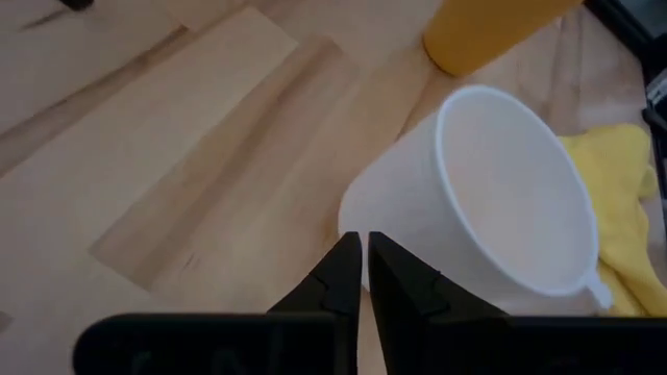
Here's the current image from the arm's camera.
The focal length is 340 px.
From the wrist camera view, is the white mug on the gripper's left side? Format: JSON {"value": false}
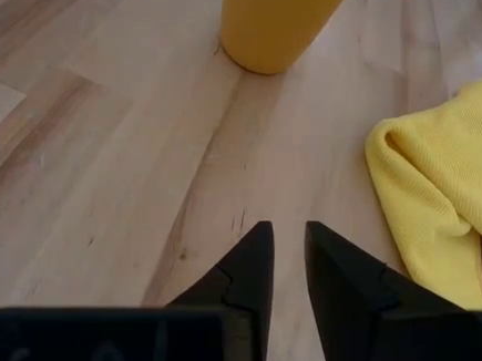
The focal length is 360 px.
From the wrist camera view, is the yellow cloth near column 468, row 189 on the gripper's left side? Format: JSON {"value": false}
